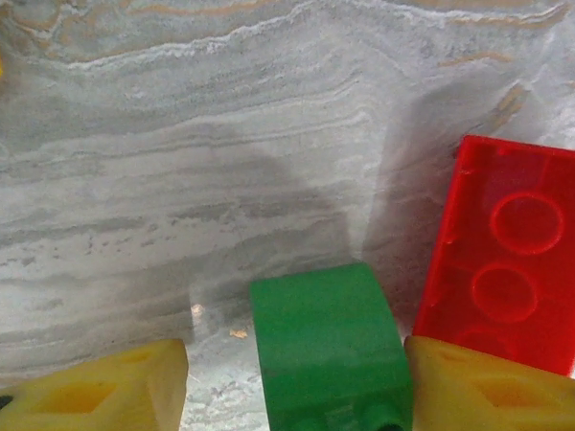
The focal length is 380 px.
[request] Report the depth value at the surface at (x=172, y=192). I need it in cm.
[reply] I'd say 8.8 cm.
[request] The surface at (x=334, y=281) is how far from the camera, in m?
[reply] About 0.095 m from the camera.
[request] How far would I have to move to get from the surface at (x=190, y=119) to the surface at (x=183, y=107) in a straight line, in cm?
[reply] It comes to 0.3 cm.
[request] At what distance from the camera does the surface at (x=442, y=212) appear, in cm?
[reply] Roughly 10.0 cm.
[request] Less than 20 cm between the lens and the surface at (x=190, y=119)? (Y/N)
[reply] Y.
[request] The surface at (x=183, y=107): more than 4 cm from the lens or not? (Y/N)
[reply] Y.
